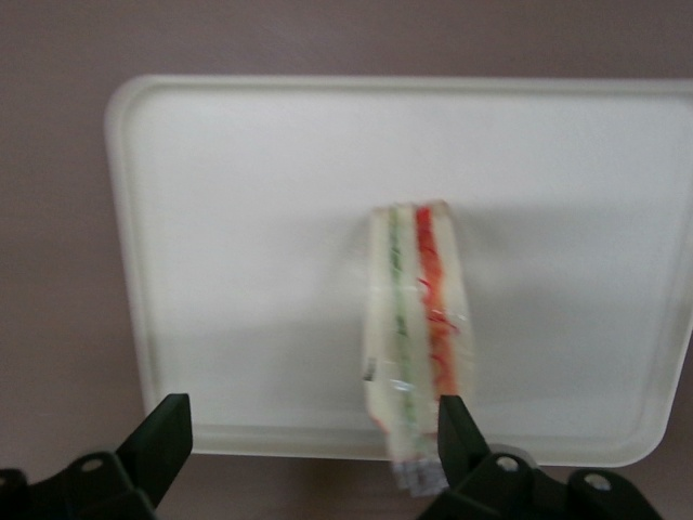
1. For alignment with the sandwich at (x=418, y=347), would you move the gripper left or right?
right
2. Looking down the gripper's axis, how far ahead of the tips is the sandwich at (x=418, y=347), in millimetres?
48
